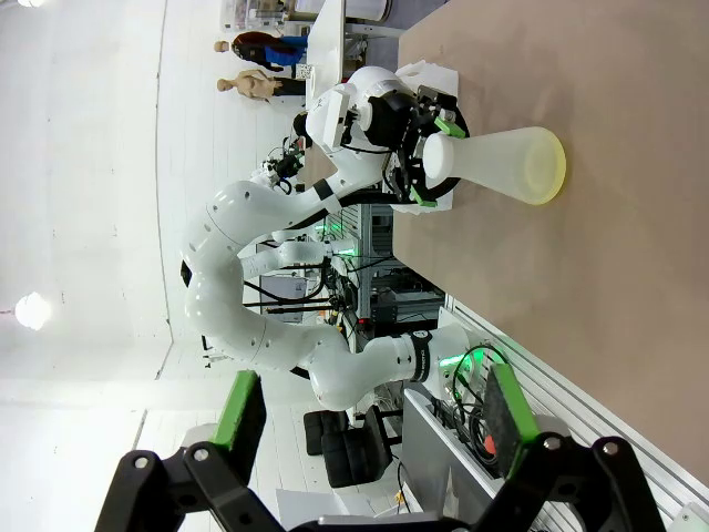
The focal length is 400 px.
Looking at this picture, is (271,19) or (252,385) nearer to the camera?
(252,385)

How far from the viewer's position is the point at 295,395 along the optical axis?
12.830ft

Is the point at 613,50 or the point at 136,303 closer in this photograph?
the point at 613,50

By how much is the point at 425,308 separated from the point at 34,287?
4.159 m

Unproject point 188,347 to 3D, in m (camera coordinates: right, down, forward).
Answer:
(-1.878, 0.839, 4.158)

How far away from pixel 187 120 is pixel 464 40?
3.600 m

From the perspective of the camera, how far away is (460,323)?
3.273 feet

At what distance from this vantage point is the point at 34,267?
11.218 ft

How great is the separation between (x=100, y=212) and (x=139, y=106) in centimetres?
113.7

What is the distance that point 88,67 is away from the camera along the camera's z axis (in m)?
3.060

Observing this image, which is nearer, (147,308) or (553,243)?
(553,243)

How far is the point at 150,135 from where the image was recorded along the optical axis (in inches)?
136.16

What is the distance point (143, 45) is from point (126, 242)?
2.026 meters

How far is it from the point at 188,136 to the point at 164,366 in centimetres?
234.7

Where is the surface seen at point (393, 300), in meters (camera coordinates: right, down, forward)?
(0.201, 0.163, 2.255)

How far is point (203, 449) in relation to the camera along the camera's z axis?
0.093 m

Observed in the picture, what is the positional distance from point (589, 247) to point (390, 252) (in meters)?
1.710

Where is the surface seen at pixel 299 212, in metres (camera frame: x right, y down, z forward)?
(-0.107, -0.109, 0.726)

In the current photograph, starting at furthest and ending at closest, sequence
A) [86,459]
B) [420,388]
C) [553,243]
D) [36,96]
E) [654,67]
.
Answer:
[36,96]
[86,459]
[420,388]
[553,243]
[654,67]

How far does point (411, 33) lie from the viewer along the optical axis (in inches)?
32.91

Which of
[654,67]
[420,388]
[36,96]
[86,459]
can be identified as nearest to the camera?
[654,67]

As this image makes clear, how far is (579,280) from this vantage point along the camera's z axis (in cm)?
44.0

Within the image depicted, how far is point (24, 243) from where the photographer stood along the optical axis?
3.321 m
